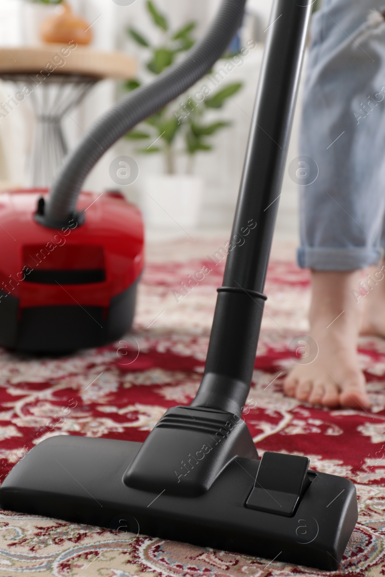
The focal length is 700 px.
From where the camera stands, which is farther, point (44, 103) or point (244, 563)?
point (44, 103)

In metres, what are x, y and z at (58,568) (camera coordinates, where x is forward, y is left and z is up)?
(0.44, 0.08, -0.17)

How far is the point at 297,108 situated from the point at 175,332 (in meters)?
2.78

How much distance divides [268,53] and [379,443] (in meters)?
0.38

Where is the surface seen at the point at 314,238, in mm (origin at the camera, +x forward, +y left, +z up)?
(872, -154, 64)

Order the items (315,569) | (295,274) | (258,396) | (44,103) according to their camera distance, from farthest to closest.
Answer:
(44,103), (295,274), (258,396), (315,569)

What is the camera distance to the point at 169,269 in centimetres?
194

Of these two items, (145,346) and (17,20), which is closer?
(145,346)

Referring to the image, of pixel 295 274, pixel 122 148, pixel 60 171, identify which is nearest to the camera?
pixel 60 171

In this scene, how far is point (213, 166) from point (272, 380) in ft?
10.0

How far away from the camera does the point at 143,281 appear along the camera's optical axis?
1.74 m

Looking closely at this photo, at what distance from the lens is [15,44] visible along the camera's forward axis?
3614 millimetres

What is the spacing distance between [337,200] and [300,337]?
1.22ft

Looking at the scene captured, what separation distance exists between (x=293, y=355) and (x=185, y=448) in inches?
22.8

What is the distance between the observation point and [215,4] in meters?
3.96

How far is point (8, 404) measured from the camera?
776 millimetres

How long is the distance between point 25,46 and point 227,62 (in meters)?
1.22

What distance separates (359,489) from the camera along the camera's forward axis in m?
0.58

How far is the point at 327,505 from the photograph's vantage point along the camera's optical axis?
449mm

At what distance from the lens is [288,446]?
669 millimetres

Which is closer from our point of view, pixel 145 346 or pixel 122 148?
pixel 145 346

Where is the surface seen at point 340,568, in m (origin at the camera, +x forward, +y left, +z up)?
(0.45, -0.09, -0.18)

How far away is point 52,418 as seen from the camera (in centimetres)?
73
